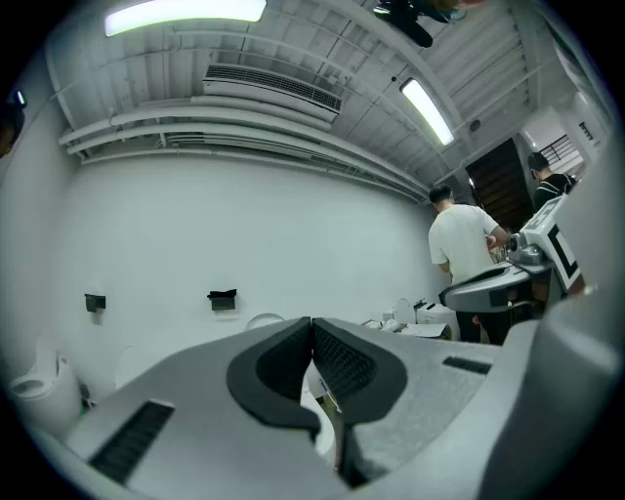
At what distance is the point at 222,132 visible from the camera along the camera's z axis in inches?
42.54

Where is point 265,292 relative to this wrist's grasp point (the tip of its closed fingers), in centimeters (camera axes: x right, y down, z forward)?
(-37.9, 32.0, 103.6)

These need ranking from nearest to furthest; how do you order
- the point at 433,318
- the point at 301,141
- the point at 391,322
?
1. the point at 391,322
2. the point at 301,141
3. the point at 433,318

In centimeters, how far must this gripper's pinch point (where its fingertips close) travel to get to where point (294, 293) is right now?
119.6

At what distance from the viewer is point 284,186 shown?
5.242 ft

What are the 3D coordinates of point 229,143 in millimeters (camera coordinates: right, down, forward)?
(-912, -1164, 1323)

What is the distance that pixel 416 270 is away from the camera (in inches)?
86.92

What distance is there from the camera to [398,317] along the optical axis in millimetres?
1356

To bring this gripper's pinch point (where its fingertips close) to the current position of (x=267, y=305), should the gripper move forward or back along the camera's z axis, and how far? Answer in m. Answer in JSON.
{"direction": "forward", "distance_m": 1.008}

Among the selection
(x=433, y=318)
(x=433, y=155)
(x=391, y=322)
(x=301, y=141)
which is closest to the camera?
(x=391, y=322)

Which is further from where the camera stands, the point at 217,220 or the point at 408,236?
the point at 408,236

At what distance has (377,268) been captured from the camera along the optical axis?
5.850ft

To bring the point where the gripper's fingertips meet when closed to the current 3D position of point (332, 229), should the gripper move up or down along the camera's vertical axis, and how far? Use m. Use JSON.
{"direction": "up", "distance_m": 0.259}

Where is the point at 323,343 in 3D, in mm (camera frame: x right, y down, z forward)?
(9, 65, 89)

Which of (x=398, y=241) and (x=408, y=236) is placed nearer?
(x=398, y=241)

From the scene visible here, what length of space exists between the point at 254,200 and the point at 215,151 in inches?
28.85

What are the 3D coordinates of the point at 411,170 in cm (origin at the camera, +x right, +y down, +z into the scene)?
(203.1, -154.1, 242.8)

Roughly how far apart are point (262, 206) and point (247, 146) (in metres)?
0.797

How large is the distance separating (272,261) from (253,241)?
0.244 m

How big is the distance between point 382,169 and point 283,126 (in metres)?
1.672

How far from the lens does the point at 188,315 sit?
2.772ft

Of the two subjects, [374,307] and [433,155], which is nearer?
[374,307]

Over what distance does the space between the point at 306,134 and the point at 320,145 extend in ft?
0.913

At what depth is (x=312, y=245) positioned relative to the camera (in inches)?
58.30

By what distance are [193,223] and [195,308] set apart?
70.2 centimetres

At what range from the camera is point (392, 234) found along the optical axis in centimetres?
218.6

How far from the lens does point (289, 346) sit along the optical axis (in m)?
0.079
